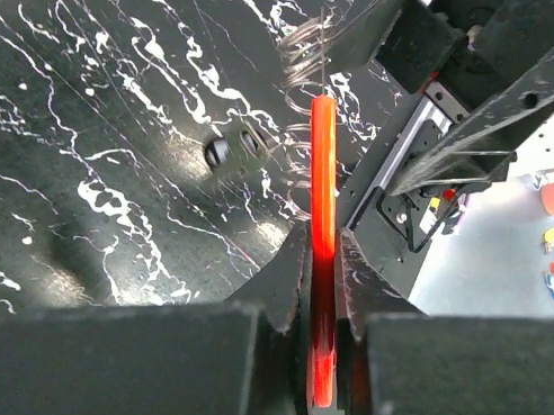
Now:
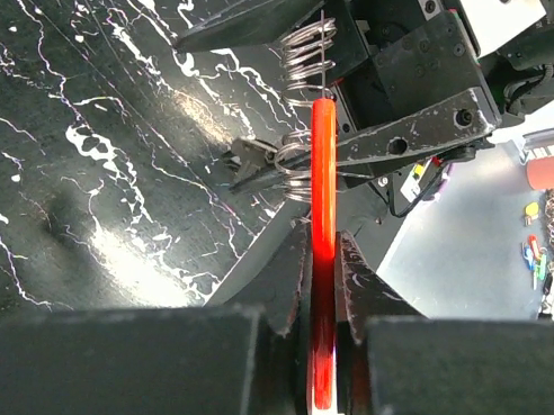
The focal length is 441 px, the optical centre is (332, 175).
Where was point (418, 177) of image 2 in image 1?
[434, 209]
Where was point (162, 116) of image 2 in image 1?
[176, 165]
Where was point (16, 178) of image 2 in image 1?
[27, 240]
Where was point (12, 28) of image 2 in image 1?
[22, 86]
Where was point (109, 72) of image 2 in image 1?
[121, 124]
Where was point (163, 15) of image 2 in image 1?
[173, 63]
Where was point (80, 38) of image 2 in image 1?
[90, 92]
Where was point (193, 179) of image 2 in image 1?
[209, 229]
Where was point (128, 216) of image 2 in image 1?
[145, 273]
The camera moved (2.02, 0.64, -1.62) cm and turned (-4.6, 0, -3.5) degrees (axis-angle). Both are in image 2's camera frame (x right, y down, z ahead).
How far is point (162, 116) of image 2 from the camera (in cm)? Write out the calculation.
In image 1: (176, 165)
Lens distortion: small
Corrected for the turn = (176, 165) rotated by (4.6, 0, 3.5) degrees = (177, 120)
Shift in x = 177 − 162 = 15 px
Pixels from centre = 177 − 332 = -155 px
Depth = (focal length × move right − pixels from centre × move ahead) ÷ shift = (441 × 2.02 − (-155) × (-1.62)) ÷ 15 = (890.82 − 251.1) ÷ 15 = 639.72 ÷ 15 = 42.6 cm
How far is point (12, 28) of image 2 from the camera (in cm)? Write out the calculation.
In image 1: (22, 86)
Lens distortion: small
Corrected for the turn = (22, 86) rotated by (4.6, 0, 3.5) degrees = (23, 29)
Shift in x = 23 − 12 = 11 px
Pixels from centre = 23 − 332 = -309 px
Depth = (focal length × move right − pixels from centre × move ahead) ÷ shift = (441 × 2.02 − (-309) × (-1.62)) ÷ 11 = (890.82 − 500.58) ÷ 11 = 390.24 ÷ 11 = 35.5 cm
